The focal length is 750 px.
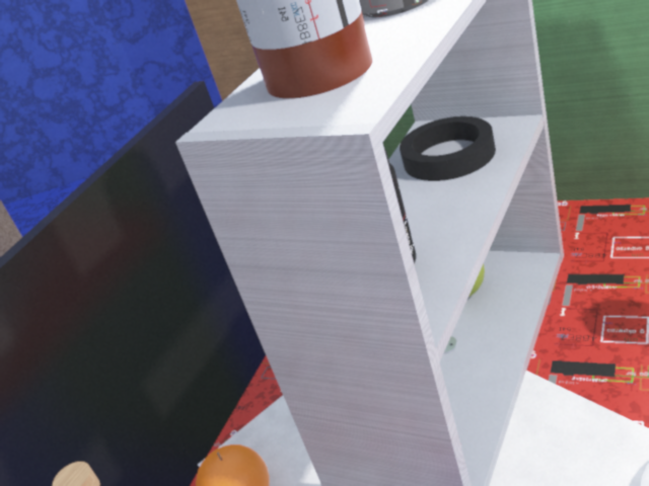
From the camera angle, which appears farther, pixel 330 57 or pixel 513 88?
pixel 513 88

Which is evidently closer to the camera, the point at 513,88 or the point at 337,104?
the point at 337,104

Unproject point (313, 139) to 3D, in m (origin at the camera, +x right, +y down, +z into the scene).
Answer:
(-0.007, -0.069, 0.499)

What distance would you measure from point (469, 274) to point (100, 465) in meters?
0.610

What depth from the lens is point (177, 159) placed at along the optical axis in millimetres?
1160

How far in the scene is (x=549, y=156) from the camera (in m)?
0.903

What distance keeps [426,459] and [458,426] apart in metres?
0.133

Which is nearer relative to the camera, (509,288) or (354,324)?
(354,324)

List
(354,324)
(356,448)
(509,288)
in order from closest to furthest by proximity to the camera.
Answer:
(354,324), (356,448), (509,288)

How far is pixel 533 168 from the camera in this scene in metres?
0.917

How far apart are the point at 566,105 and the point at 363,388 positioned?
566 millimetres

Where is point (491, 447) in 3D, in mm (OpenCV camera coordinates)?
(168, 206, 752)

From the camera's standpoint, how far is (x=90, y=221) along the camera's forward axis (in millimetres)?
990

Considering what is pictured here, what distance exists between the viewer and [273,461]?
32.90 inches

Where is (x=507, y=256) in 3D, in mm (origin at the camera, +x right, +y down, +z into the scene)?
(245, 18, 1001)

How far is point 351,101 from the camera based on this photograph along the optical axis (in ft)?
1.737

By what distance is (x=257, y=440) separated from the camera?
868mm

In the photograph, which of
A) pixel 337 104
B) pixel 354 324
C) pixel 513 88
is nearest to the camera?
pixel 337 104

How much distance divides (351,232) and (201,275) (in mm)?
713

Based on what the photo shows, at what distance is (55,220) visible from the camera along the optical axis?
3.067ft

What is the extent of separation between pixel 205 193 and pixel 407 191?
0.971ft

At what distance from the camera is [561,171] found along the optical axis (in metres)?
1.071

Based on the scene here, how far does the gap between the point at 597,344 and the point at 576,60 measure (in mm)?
374
